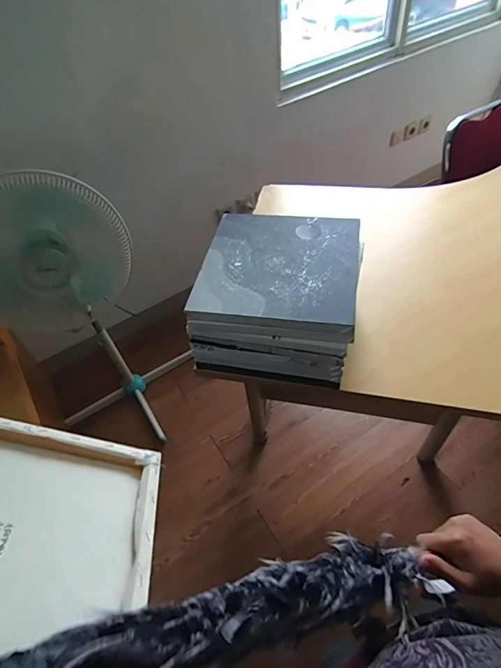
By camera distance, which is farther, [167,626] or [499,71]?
[499,71]

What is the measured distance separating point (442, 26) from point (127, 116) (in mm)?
1555

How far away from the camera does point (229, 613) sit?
1.179ft

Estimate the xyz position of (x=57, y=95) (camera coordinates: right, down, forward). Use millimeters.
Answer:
(-611, -756, 1273)

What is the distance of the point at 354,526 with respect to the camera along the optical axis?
1.360 metres

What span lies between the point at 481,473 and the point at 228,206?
143.4 cm

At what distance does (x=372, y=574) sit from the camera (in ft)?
1.387

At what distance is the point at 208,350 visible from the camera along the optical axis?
79.2 centimetres

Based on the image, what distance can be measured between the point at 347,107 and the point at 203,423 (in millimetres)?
1510

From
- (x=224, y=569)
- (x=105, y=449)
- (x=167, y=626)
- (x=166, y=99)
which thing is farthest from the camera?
(x=166, y=99)

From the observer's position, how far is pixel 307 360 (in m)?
0.746

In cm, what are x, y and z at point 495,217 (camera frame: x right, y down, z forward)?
(65.2, -31.2, 107.2)

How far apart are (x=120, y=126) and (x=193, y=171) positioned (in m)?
0.319

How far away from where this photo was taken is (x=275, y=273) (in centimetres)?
76.1

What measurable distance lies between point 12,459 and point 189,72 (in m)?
1.370

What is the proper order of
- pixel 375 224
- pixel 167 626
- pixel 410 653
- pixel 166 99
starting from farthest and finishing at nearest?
pixel 166 99 > pixel 375 224 > pixel 410 653 > pixel 167 626

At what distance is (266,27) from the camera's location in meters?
1.376

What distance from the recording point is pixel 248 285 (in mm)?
747

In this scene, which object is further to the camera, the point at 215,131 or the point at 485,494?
the point at 215,131

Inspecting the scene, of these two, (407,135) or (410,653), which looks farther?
(407,135)

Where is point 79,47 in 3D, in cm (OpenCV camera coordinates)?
(-51.8, -86.8, 121.6)

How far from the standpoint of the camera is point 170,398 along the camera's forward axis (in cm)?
167.6

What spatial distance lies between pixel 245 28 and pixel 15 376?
137.8 centimetres
